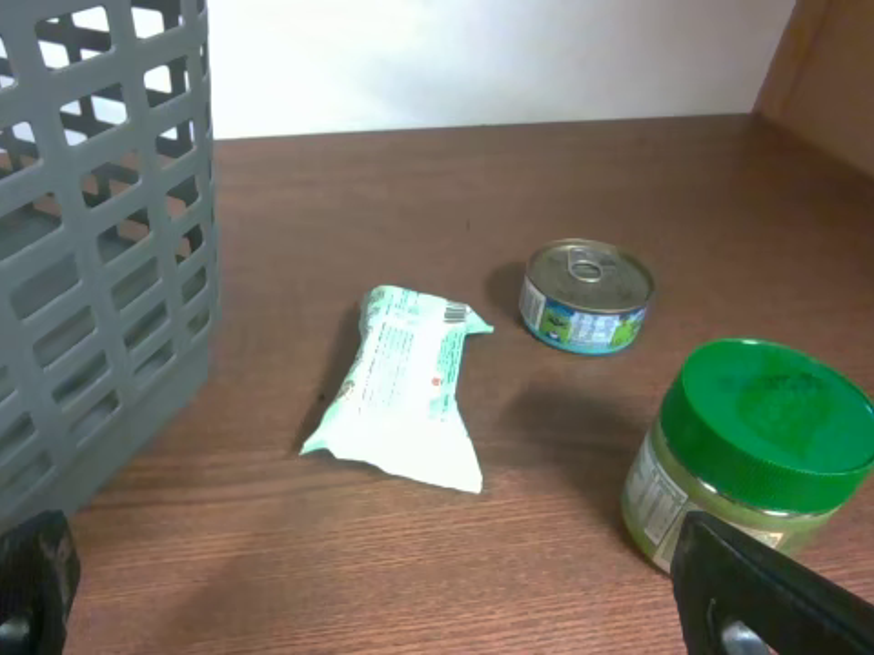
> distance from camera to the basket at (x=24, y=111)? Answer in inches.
6.2 in
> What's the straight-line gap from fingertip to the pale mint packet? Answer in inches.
6.9 in
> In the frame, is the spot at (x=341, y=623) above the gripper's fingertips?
no
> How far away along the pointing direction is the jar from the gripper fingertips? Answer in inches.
3.6 in
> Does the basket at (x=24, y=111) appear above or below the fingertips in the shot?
above
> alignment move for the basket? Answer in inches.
3.8 in to the left and 2.3 in up
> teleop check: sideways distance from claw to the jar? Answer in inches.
5.1 in to the right
